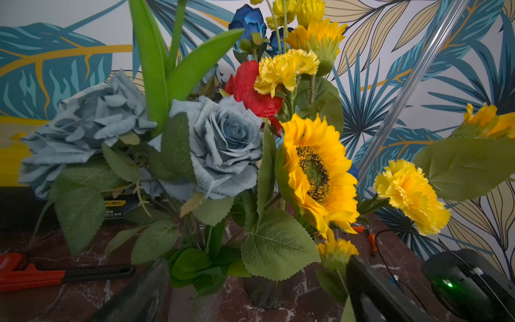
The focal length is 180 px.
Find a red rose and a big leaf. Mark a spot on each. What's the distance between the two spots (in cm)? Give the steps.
Red rose: pixel (265, 106), depth ≈ 21.2 cm
Big leaf: pixel (465, 165), depth ≈ 19.6 cm
Gap across the image ≈ 22.7 cm
Depth gap = 21.2 - 19.6 = 1.6 cm
Total distance = √(gap across the image² + depth gap²) = √(22.7² + 1.6²) = 22.8 cm
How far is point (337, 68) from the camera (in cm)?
60.1
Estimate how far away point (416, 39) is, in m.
0.629
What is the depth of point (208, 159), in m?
0.134
